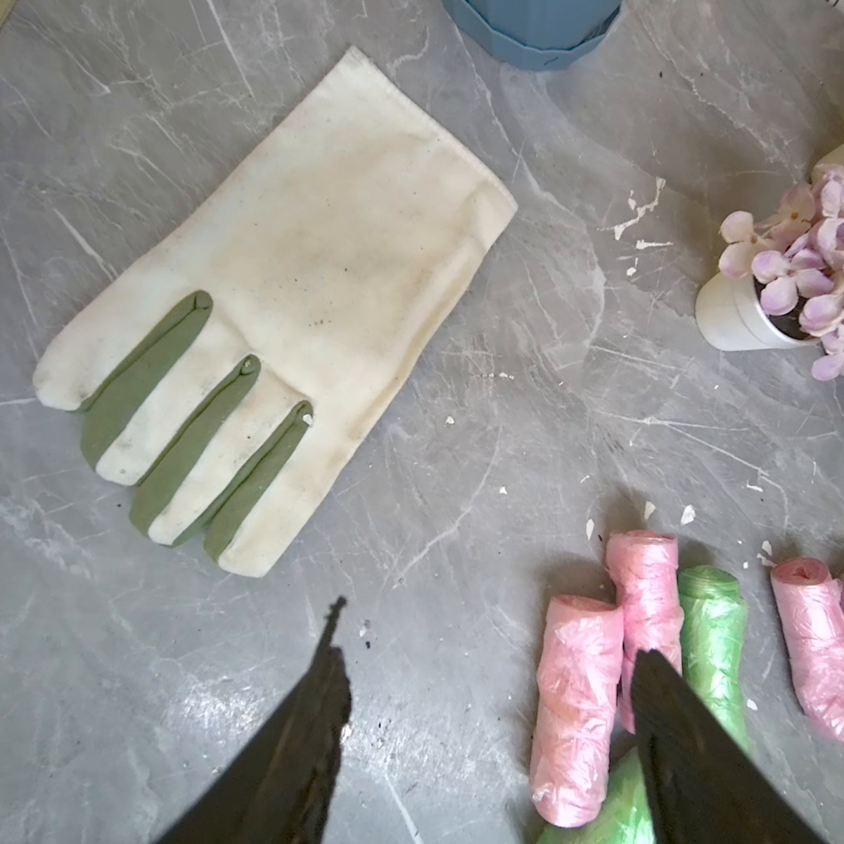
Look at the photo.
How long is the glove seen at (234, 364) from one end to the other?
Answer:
Around 24.5 centimeters long.
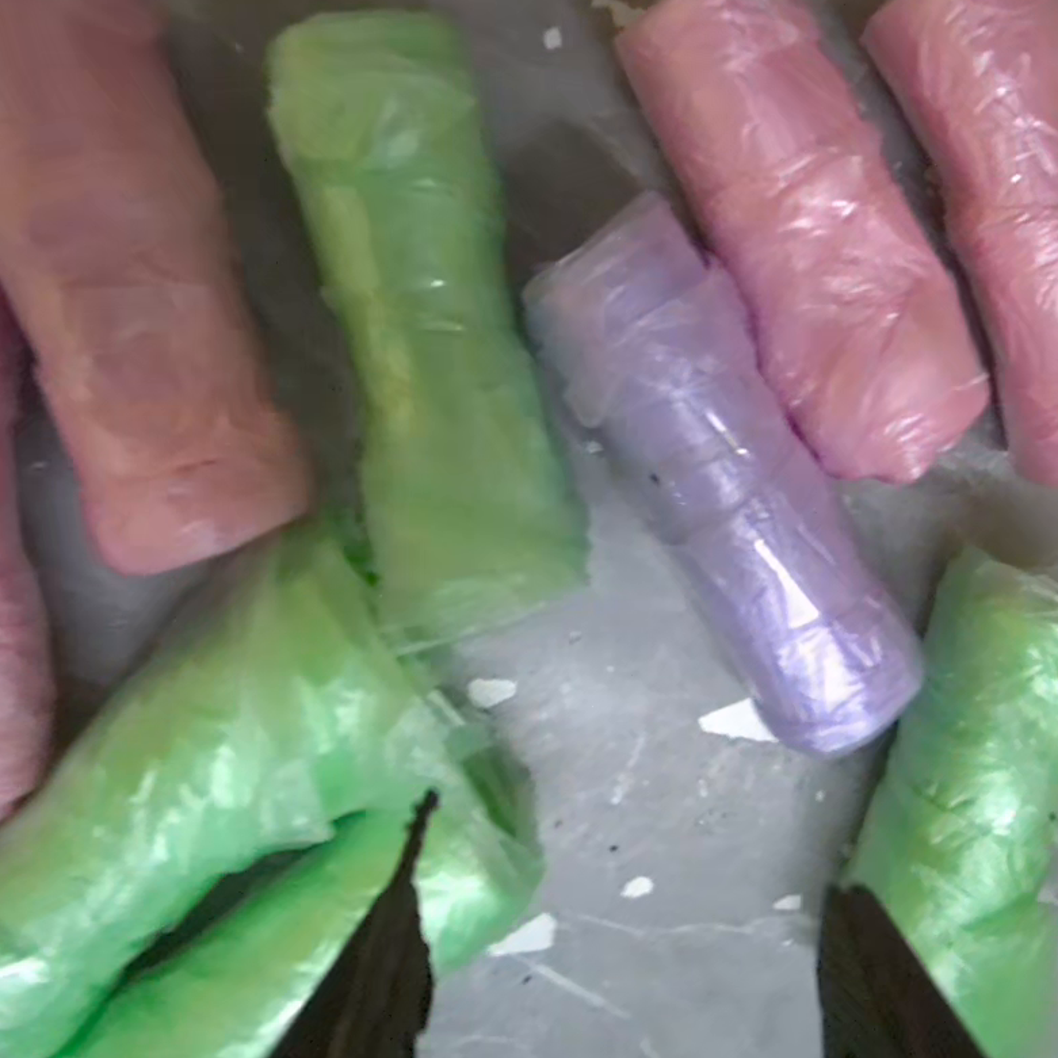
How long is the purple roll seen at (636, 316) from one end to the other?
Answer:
Around 10.6 centimeters long.
